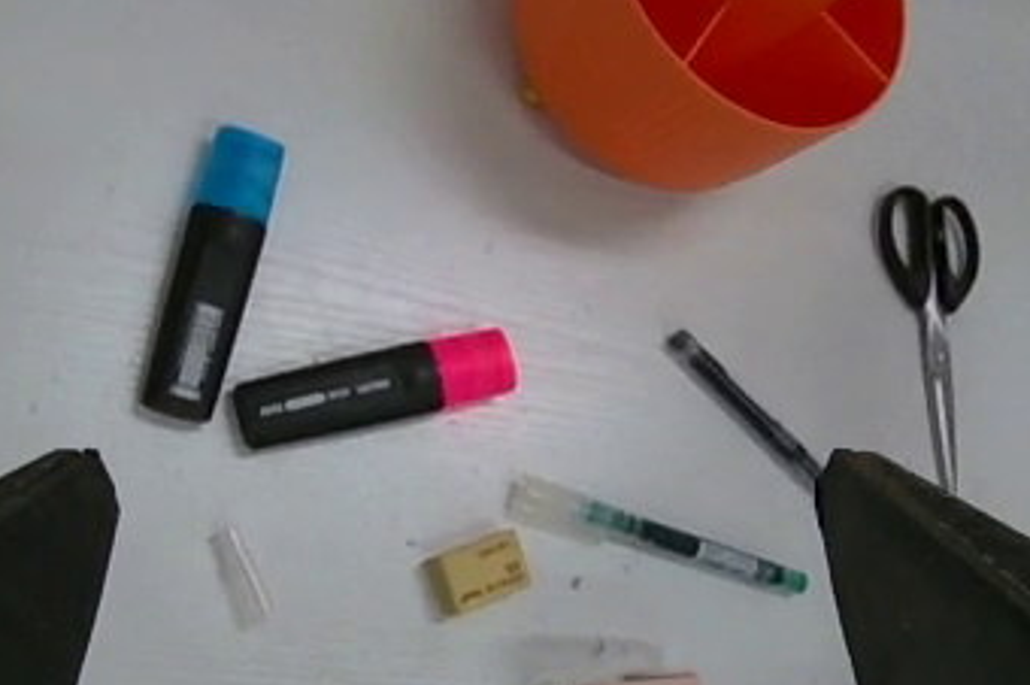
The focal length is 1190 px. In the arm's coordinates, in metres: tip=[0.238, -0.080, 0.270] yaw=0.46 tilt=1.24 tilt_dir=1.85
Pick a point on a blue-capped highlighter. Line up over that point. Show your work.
Blue-capped highlighter: at (216, 265)
Where the gripper would land: (109, 621)
Error right in the image ≈ 0.021 m
Error up in the image ≈ 0.118 m
Image right, in the arm's axes = (cos(yaw), sin(yaw)) = (cos(0.46), sin(0.46)) = (0.896, 0.444)
Image up, in the arm's axes = (-sin(yaw), cos(yaw)) = (-0.444, 0.896)
Move = error right * image right + error up * image up = 0.021 * (0.896, 0.444) + 0.118 * (-0.444, 0.896) = (-0.034, 0.115) m
Goal = tip + move = (0.238, -0.080) + (-0.034, 0.115) = (0.204, 0.035) m
Length of the move = sqrt((-0.034)^2 + 0.115^2) = 0.120 m
Lined up before moving (within 0.02 m)? 0.120 >= 0.02, so no
